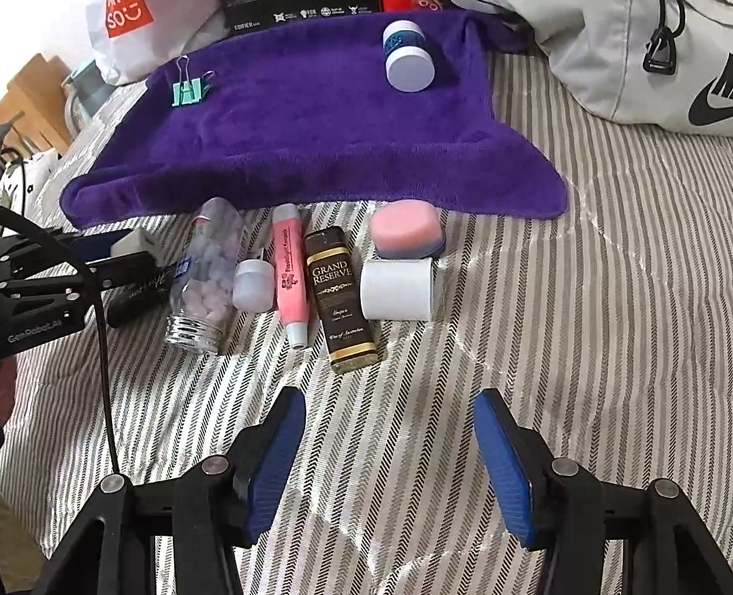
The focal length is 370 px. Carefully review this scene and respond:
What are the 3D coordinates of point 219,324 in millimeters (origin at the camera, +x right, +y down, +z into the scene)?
(-77, 14, 179)

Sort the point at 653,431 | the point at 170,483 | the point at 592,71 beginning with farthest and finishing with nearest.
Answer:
the point at 592,71 > the point at 653,431 > the point at 170,483

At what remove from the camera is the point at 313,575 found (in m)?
0.13

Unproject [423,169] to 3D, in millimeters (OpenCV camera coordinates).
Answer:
(30, -68, 183)

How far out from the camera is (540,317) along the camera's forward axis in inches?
6.57

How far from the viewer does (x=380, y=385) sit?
0.17m

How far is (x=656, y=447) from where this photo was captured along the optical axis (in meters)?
0.13

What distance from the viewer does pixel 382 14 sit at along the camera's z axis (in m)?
0.26

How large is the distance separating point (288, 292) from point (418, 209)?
0.08m

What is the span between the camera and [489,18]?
237 mm

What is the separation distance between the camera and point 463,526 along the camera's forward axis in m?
0.13

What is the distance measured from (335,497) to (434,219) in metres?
0.14

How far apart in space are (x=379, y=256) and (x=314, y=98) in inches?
6.82

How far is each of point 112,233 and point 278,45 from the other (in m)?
0.24

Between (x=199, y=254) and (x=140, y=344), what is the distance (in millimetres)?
86

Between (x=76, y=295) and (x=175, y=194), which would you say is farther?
(x=175, y=194)

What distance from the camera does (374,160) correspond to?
0.18 meters

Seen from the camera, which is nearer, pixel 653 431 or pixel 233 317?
pixel 653 431

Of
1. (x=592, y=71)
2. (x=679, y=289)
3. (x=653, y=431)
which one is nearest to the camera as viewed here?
(x=653, y=431)

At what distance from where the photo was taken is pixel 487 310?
0.17 metres

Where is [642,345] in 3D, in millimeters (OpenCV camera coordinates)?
(143, 25, 150)

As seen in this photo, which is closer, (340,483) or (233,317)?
(340,483)

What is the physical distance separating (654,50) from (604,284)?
172 millimetres
